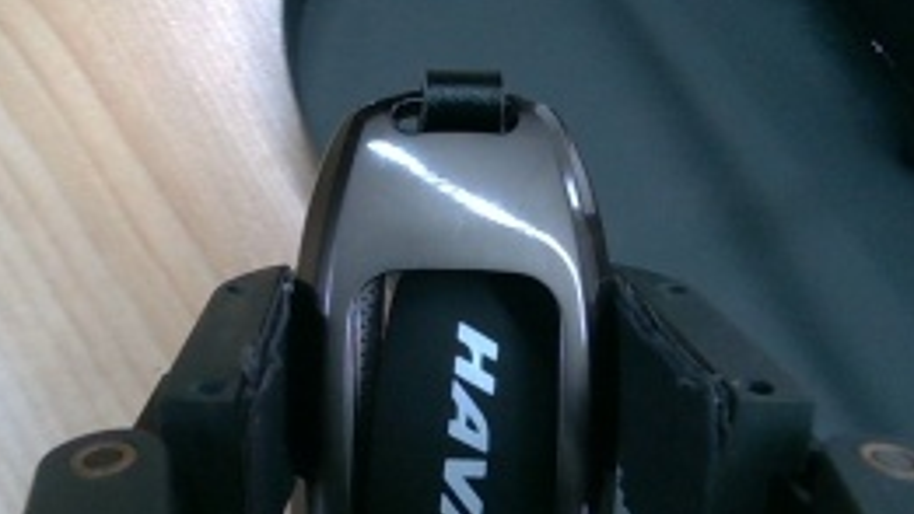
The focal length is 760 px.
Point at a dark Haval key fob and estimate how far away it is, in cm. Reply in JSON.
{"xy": [453, 505], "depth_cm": 8.7}
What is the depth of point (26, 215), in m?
0.198
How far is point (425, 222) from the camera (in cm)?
9.0
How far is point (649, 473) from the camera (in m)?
0.082
